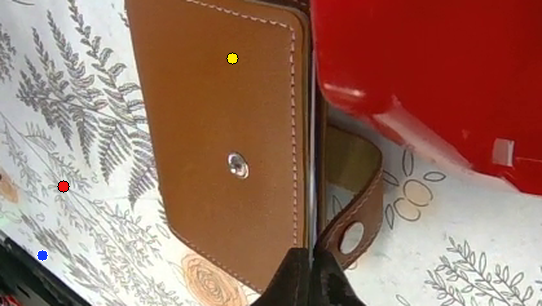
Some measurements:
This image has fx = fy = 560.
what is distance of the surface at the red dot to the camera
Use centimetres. Looks like 31.2 cm.
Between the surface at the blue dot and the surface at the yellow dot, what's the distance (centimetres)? Approximately 28.6 cm.
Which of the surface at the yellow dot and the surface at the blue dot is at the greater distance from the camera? That would be the surface at the blue dot.
